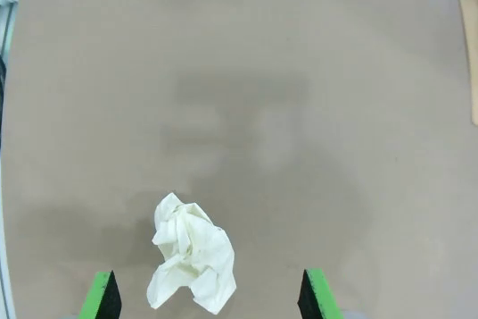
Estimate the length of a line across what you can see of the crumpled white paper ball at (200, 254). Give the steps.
Real size ~ 4.3 cm
Endpoints: (159, 250), (234, 258)
Size in the image = sqrt((234 - 159)**2 + (258 - 250)**2) = 75 px
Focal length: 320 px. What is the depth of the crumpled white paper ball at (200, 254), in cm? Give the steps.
Distance from the camera = focal length * real size / size in the image = 320 * 4.3 / 75 = 18.3 cm
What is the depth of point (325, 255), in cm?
19.8
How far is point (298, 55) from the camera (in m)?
0.186
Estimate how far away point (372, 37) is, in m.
0.182
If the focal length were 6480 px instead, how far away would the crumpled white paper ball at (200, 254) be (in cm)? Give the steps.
Distance from the camera = focal length * real size / size in the image = 6480 * 4.3 / 75 = 371.5 cm
